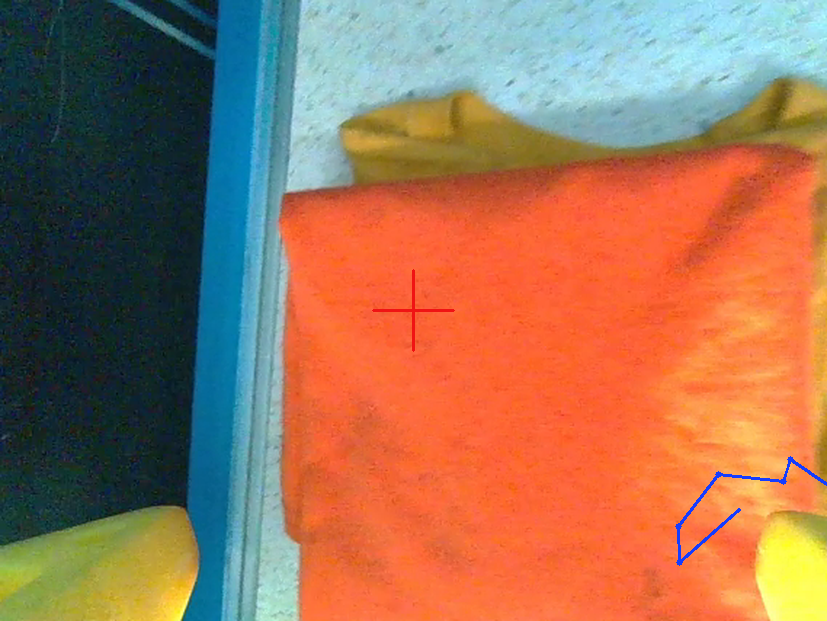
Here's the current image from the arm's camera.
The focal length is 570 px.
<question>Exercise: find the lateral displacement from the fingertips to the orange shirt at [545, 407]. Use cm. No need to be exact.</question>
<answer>3cm to the right</answer>
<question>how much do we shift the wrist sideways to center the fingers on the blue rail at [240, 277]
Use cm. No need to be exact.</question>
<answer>14cm to the left</answer>
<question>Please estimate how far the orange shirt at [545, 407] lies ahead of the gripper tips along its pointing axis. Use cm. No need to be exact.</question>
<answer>12cm</answer>
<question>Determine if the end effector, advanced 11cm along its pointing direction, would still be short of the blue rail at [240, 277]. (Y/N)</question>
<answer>Y</answer>
